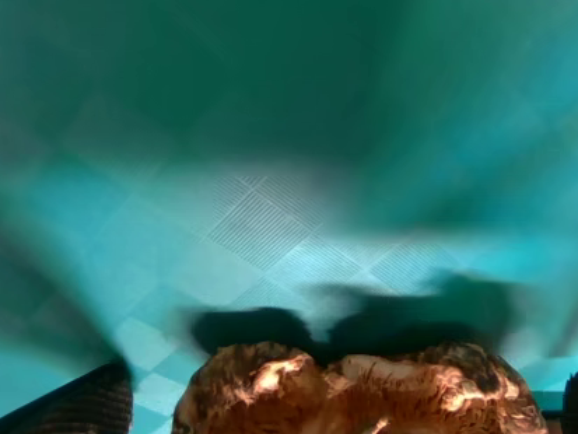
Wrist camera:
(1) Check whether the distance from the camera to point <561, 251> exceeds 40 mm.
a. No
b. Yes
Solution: b
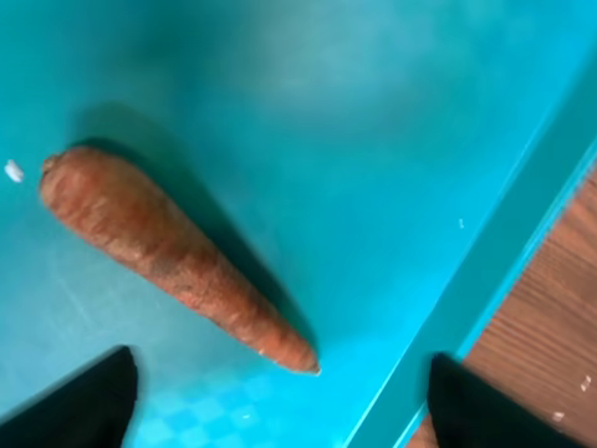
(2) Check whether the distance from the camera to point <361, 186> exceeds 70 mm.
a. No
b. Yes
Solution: b
